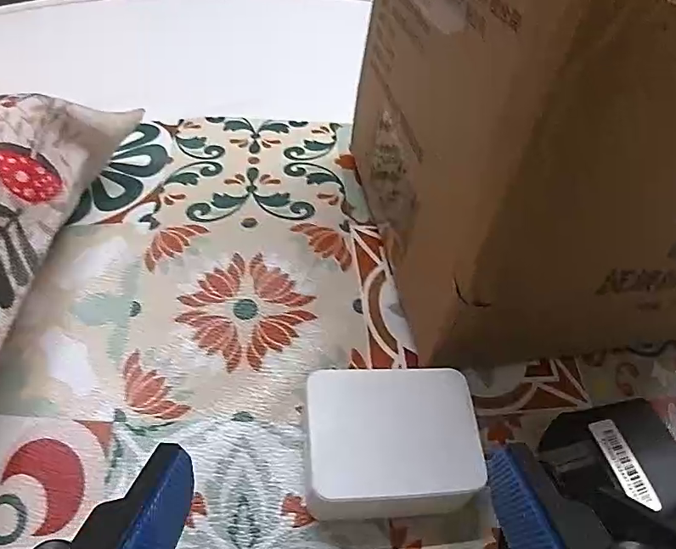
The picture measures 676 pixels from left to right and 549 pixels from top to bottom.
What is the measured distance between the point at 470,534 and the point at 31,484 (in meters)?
0.148

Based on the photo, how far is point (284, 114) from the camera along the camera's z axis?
0.306 meters

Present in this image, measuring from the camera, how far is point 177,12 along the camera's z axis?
421mm

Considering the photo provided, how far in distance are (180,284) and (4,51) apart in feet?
1.119

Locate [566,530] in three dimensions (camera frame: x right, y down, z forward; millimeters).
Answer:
(40, 44, 77)

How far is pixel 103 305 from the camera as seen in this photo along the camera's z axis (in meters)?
0.197

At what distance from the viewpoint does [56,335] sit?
18.3 cm

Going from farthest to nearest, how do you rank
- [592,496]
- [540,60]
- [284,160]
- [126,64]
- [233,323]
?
[126,64], [284,160], [233,323], [592,496], [540,60]

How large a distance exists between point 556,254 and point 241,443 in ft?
0.384

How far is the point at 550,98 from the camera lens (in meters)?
0.105

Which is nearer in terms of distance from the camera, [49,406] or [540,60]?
[540,60]

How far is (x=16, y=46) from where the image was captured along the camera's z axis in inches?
14.49

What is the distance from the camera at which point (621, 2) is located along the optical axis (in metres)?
0.085

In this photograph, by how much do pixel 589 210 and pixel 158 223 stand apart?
0.592ft

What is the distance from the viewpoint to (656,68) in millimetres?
98

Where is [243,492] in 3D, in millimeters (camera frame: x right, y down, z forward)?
(-30, 69, 154)

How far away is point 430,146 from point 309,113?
0.534ft

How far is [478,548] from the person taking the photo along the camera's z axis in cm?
14.9

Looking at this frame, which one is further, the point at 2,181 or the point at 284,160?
the point at 284,160

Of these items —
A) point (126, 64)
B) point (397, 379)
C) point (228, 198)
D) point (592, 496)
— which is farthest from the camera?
point (126, 64)

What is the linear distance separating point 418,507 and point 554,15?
0.136m

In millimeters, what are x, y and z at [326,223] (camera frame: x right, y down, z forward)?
(-5, -24, 242)
